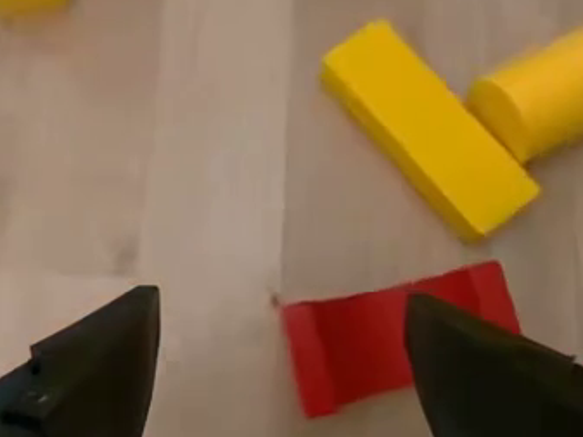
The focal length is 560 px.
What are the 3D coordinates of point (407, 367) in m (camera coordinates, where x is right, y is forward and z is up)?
(0.034, 0.170, -0.044)

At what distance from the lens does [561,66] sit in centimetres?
17.4

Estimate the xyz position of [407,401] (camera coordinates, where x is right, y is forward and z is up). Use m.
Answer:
(0.035, 0.176, -0.056)

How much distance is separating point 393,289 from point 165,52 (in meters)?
0.115

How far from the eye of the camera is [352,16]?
20.5cm

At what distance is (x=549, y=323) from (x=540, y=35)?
0.330 feet

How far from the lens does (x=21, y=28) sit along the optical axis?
0.200 metres

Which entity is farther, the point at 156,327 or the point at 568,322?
the point at 568,322

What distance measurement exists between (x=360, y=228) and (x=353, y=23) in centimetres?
7.6

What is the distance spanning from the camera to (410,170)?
18.4 cm

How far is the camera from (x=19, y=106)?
0.635 ft

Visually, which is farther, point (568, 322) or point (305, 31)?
point (305, 31)

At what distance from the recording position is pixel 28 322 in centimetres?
17.7

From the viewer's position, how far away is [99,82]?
197 millimetres

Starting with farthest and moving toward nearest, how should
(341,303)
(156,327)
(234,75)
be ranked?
(234,75), (341,303), (156,327)

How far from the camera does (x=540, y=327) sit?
18.2cm

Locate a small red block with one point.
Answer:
(398, 335)

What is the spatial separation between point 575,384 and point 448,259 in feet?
0.377
